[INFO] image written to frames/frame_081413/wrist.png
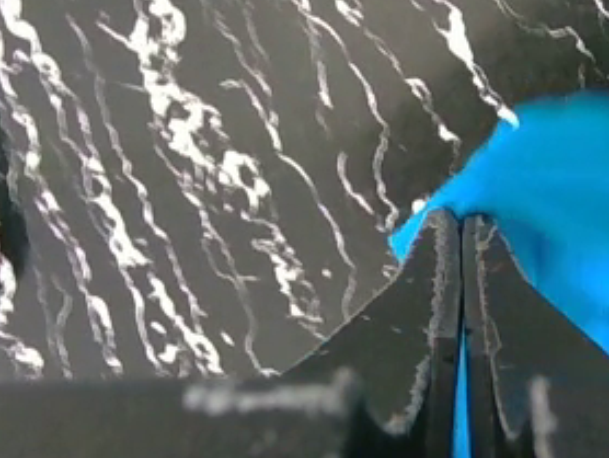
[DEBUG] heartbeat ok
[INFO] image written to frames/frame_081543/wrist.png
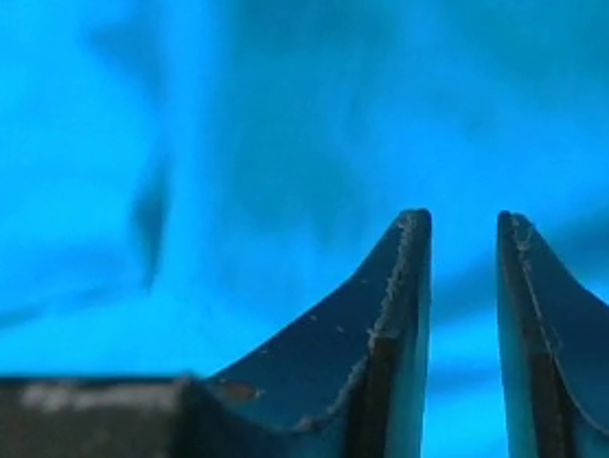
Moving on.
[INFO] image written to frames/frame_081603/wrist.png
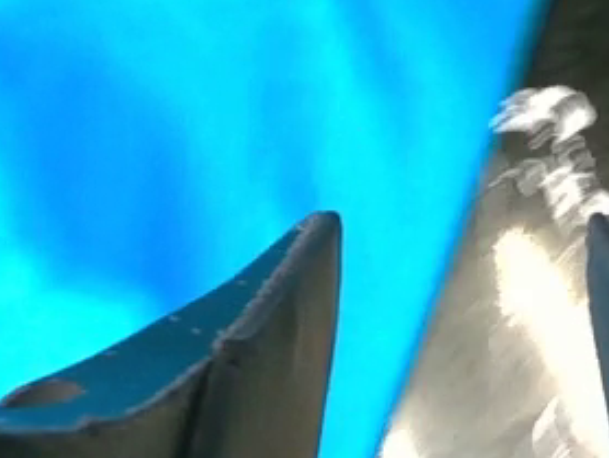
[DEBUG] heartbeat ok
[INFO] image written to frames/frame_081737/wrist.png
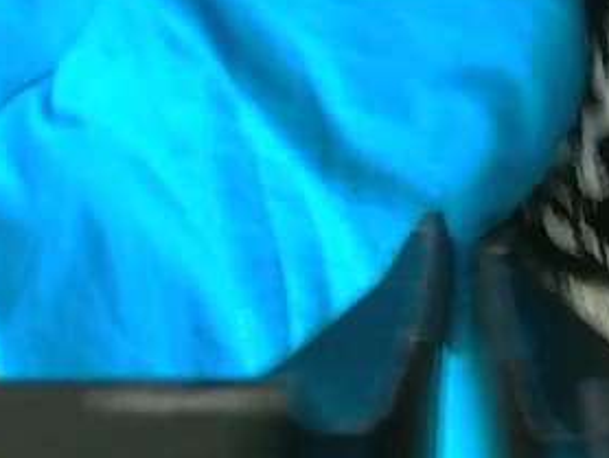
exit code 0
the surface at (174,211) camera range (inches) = 8
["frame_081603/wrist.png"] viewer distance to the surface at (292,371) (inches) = 4
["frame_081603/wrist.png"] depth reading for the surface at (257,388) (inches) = 4
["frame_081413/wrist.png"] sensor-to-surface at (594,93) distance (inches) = 16
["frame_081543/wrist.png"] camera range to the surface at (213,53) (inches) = 7
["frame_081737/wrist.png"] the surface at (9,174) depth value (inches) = 9
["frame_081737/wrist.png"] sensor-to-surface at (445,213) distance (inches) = 5
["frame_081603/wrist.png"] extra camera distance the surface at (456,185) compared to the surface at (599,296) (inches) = 5
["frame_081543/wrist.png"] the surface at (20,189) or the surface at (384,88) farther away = surface at (20,189)
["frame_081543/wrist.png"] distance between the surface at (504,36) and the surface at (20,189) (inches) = 7
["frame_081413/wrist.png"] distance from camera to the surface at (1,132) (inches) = 30
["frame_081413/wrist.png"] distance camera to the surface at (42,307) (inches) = 29
